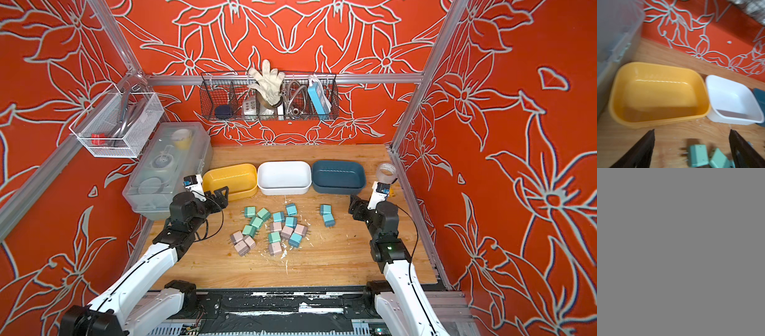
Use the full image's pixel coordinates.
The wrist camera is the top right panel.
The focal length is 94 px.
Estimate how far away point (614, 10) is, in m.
0.177
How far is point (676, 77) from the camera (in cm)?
34.8
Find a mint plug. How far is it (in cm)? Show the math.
Position in the image: (698, 155)
Endpoints: (687, 157), (707, 153)
Size in pixels = sqrt((707 - 687)^2 + (157 - 153)^2) = 20 px
True size ≈ 5.0 cm
Depth = focal length * true size / size in pixels = 94 * 5.0 / 20 = 23.5 cm
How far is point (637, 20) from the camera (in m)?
0.283
